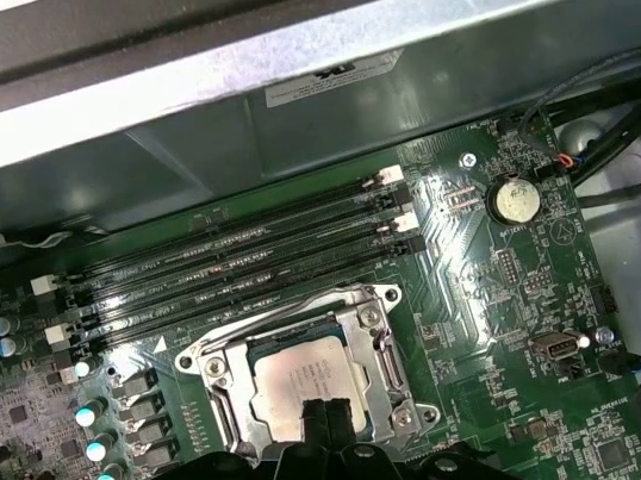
At what distance from the camera does the point at (x=201, y=292) appear? ~204 mm
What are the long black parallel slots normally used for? Holding memory modules
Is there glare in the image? Yes, bright light reflects off the metal edge and parts of the green board.
So is the point at (x=454, y=440) further from the camera than 500 mm, would you say? No
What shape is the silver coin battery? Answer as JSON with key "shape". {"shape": "round"}
